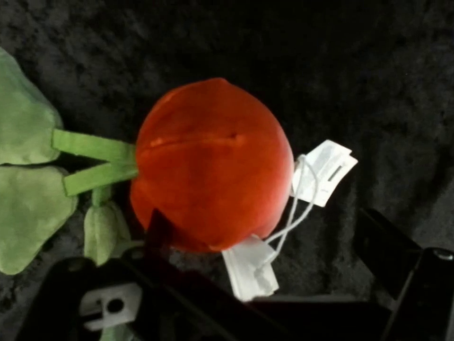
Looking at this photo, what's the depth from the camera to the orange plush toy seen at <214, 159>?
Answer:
13.6 centimetres.
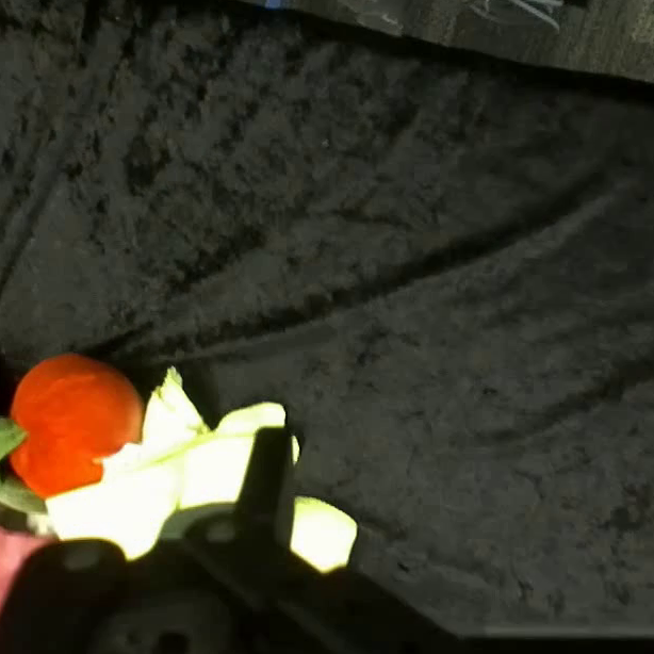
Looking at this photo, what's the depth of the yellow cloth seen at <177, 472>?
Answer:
43.4 centimetres.
